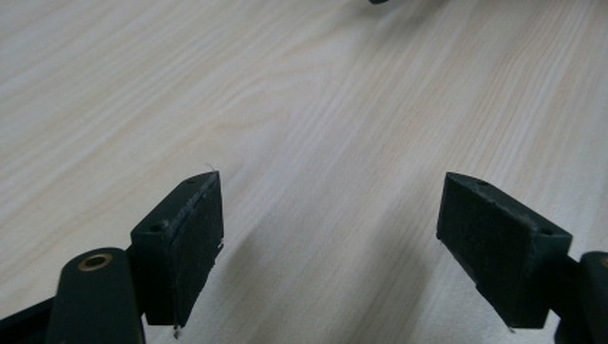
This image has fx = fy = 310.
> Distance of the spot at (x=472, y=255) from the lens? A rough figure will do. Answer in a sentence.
Along the camera's viewing axis, the spot at (x=472, y=255) is 8 centimetres out.
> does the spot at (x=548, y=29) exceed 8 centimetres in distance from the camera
yep
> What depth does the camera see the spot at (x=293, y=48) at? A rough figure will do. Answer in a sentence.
In this image, the depth of the spot at (x=293, y=48) is roughly 17 centimetres.
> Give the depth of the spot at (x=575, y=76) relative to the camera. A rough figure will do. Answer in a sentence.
The spot at (x=575, y=76) is at a depth of 15 centimetres.
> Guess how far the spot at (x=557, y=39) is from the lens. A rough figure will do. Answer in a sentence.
The camera sees the spot at (x=557, y=39) at a depth of 16 centimetres.
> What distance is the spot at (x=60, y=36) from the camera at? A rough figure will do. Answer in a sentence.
The spot at (x=60, y=36) has a depth from the camera of 18 centimetres.
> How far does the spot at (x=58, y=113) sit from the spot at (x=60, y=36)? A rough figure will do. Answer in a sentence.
Between the spot at (x=60, y=36) and the spot at (x=58, y=113), the distance is 6 centimetres.
